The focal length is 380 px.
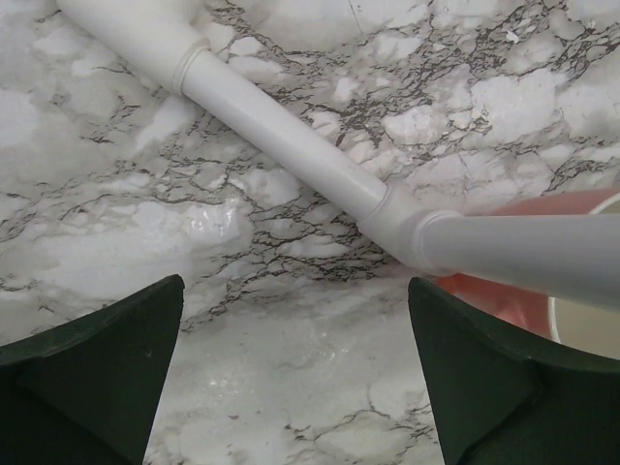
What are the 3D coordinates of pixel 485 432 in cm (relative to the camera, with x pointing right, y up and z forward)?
(3.9, -4.4, 8.4)

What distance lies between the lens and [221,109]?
0.630 ft

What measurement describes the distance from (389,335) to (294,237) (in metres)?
0.085

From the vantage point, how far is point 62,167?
20.7cm

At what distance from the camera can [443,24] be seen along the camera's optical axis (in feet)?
0.748

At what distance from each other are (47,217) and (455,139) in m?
0.241

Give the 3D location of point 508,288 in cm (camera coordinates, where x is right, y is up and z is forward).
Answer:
(7.6, -2.0, 14.7)

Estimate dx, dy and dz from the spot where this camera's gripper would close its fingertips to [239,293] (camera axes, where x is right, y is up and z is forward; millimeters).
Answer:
(-36, -14, 73)

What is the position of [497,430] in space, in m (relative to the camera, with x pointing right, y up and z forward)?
(0.039, -0.041, 0.079)

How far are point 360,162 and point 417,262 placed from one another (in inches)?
2.73

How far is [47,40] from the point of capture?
202mm

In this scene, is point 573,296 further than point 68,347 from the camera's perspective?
Yes

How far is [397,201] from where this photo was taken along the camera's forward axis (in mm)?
199

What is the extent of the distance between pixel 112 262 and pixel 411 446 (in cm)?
21.4

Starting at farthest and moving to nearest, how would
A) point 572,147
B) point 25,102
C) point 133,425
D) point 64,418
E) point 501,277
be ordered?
1. point 572,147
2. point 25,102
3. point 501,277
4. point 133,425
5. point 64,418

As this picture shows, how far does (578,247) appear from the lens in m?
0.107

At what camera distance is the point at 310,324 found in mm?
228

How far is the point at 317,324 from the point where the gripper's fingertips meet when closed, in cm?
8.7

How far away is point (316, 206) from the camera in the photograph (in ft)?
0.737

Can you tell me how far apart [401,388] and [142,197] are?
0.193 metres

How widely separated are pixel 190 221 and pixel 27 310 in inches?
4.01

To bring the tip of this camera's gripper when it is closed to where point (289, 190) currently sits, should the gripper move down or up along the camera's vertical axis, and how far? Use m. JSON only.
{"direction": "up", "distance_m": 0.046}

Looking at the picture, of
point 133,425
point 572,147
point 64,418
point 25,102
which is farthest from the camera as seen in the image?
point 572,147

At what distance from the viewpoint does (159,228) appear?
8.45 inches

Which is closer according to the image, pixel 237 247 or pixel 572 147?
pixel 237 247

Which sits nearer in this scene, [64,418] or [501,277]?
[64,418]

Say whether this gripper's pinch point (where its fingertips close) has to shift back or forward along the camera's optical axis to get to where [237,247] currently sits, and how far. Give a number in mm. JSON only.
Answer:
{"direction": "forward", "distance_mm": 71}
